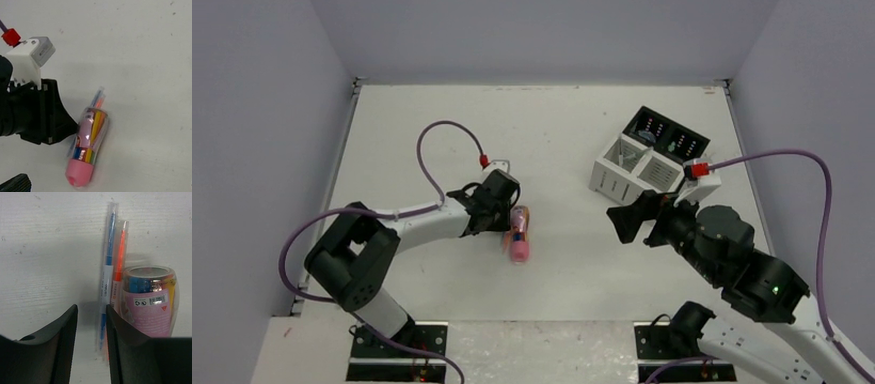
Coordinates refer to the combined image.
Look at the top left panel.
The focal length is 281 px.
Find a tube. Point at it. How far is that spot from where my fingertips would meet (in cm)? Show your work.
Where the fingertips would meet: at (111, 172), depth ≈ 14.9 cm
Tube: at (85, 142), depth ≈ 45.9 cm
Forward = object depth − fingertip depth = 45.9 − 14.9 = 31.0 cm
Right of the fingertips ≈ -4.5 cm
Down from the fingertips ≈ -1.2 cm
Distance = √(forward² + right² + down²) = √(31.0² + (-4.5)² + (-1.2)²) = 31.3 cm
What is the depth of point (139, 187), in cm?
43.4
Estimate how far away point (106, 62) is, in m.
0.550
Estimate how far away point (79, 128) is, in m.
0.472
